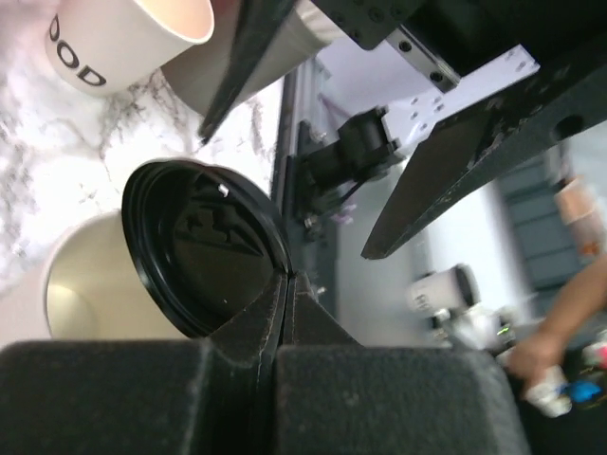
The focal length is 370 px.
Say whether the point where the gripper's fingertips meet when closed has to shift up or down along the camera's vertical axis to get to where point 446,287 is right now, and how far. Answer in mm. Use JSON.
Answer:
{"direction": "down", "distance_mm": 90}

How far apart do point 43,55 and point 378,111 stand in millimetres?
356

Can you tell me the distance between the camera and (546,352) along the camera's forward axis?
2.792 feet

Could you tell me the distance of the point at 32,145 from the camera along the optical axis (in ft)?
0.846

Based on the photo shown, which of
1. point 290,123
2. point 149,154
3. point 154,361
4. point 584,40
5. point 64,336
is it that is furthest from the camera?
point 290,123

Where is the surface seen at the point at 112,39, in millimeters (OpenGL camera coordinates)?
(-134, 134, -254)

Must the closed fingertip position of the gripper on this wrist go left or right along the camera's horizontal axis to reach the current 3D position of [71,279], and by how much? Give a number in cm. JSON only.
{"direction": "left", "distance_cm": 14.3}

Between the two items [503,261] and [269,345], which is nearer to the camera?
[269,345]

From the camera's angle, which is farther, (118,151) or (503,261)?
(503,261)

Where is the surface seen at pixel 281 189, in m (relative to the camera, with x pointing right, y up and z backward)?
(-0.034, 0.058, -0.504)

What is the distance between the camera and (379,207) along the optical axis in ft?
2.618

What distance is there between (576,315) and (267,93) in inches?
32.77

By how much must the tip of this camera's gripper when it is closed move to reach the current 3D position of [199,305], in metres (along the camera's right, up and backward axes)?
(-0.047, -0.018, -0.038)

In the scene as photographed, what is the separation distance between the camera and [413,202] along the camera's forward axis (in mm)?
144

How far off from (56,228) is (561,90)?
291mm

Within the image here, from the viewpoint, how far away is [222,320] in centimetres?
18.5

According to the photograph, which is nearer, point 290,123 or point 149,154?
point 149,154

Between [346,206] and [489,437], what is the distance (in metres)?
0.626

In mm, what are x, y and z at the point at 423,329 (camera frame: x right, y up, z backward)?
(251, -208, -790)

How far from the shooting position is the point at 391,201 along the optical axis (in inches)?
6.20

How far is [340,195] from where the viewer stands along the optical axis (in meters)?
0.593

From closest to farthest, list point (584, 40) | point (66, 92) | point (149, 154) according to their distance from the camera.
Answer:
point (584, 40) < point (66, 92) < point (149, 154)

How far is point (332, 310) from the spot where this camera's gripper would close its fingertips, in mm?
376

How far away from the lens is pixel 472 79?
1.384ft

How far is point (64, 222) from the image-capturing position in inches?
10.23

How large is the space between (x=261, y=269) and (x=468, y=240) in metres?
2.453

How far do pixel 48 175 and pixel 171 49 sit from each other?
0.125 m
